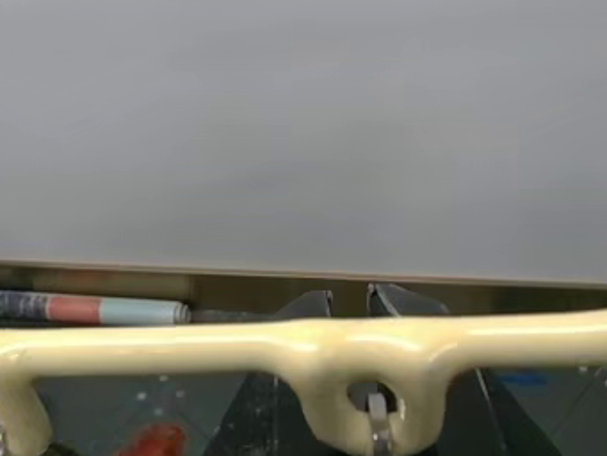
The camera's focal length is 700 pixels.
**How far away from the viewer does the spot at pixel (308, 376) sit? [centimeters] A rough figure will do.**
Approx. 6 centimeters.

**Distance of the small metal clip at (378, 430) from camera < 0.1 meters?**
Yes.

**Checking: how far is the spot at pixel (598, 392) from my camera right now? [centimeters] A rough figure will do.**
Approx. 97 centimeters.

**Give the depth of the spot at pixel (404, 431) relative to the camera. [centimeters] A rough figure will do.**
Approx. 6 centimeters.

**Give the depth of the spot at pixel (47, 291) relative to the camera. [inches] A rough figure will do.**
Approx. 46 inches.

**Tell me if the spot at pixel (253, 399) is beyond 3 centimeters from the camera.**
Yes.

